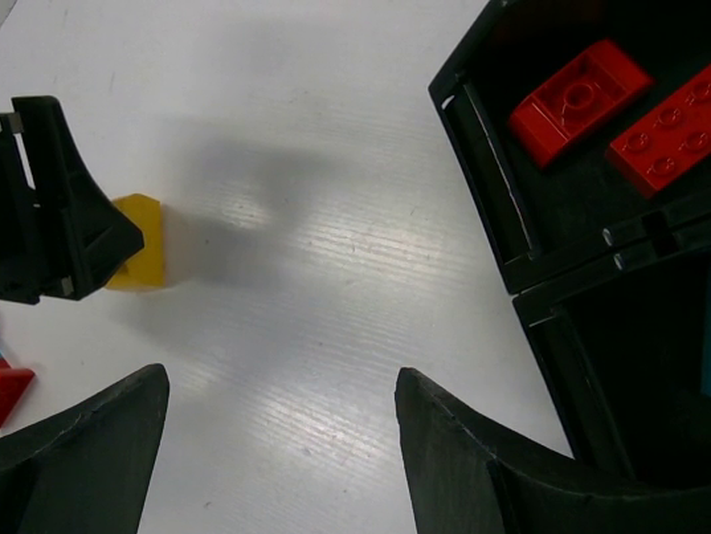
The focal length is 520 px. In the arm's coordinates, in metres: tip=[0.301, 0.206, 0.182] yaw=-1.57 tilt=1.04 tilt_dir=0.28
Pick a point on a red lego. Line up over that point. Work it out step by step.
Red lego: pixel (600, 82)
Spot straight below the gripper: (413, 374)
Gap right in the picture ~ 0.100 m
Gap up in the picture ~ 0.142 m
Picture right, in the arm's axes = (cos(yaw), sin(yaw)) = (cos(-1.57), sin(-1.57)) = (0.001, -1.000)
Picture up, in the arm's axes = (-sin(yaw), cos(yaw)) = (1.000, 0.001)
Move = gap right * picture right + gap up * picture up = 0.100 * (0.001, -1.000) + 0.142 * (1.000, 0.001) = (0.142, -0.100) m
New position = tip + move = (0.301, 0.206) + (0.142, -0.100) = (0.443, 0.106) m
Distance to move = sqrt(0.142**2 + (-0.100)**2) = 0.174 m
Lined up to begin with (within 0.02 m)? 0.174 >= 0.02, so no
